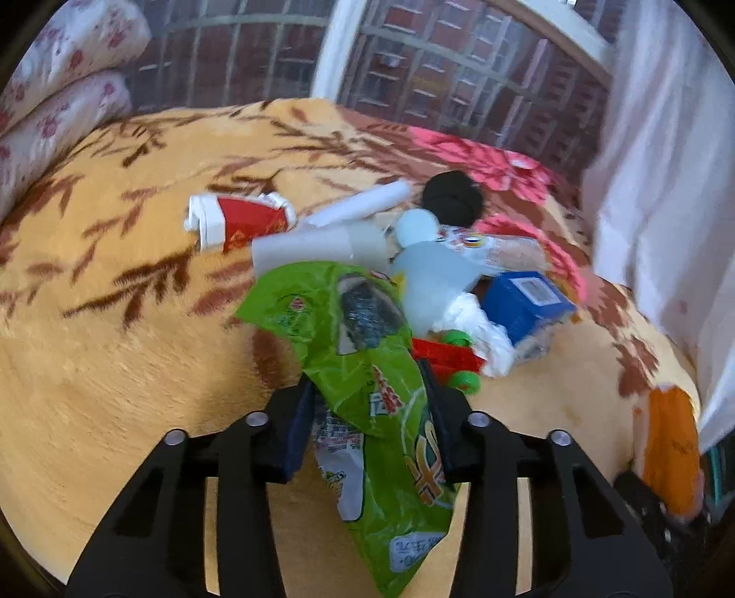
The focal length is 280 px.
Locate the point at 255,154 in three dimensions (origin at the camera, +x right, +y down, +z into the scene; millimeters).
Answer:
(-141, -178, 295)

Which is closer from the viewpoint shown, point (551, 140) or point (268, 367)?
point (268, 367)

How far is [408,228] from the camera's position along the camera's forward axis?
193mm

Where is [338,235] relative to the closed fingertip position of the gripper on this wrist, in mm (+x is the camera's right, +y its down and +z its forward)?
(-18, -71, 29)

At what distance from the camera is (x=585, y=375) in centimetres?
19.5

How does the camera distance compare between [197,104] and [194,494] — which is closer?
[194,494]

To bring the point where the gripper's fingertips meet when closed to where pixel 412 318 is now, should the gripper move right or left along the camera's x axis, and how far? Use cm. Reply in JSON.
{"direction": "right", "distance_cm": 2.7}

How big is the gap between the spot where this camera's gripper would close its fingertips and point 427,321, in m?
0.060

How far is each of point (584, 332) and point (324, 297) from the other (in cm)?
30.9

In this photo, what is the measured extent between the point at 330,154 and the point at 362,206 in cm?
17.0

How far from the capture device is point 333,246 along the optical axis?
15.7cm

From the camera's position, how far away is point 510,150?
0.658 m

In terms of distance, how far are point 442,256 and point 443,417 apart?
0.118 metres

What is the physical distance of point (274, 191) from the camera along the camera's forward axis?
0.819ft

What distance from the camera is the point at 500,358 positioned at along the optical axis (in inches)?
6.68

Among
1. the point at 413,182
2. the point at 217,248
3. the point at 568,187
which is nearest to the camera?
the point at 217,248

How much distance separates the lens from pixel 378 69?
19.73 inches

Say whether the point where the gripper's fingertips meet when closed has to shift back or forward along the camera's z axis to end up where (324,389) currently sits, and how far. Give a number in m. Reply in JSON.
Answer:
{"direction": "back", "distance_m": 0.039}

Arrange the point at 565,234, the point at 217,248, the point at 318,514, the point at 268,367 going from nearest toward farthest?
1. the point at 318,514
2. the point at 268,367
3. the point at 217,248
4. the point at 565,234

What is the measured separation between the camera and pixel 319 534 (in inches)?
3.21

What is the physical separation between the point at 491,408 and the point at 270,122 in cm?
48.3

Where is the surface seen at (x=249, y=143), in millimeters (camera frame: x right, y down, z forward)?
(-163, -210, 315)

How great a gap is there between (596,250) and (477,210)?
318 millimetres

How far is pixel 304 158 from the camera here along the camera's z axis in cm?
31.4

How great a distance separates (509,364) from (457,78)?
27.10 inches

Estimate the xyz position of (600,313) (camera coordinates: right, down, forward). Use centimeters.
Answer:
(32.9, 2.0, 30.4)

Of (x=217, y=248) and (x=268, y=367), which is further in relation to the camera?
(x=217, y=248)
